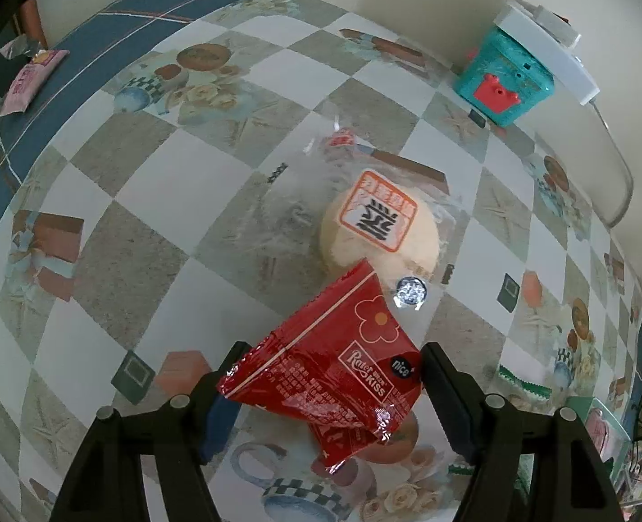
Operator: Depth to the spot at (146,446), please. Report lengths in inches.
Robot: Approximately 2.2 inches
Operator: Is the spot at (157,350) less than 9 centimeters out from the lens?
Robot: No
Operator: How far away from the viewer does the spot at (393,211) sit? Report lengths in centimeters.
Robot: Approximately 11.0 centimeters
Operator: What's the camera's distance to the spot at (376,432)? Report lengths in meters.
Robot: Approximately 0.085 meters
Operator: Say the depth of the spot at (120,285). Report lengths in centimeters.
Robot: Approximately 11.9 centimeters
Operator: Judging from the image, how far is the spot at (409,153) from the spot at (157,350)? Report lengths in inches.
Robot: Approximately 7.7 inches
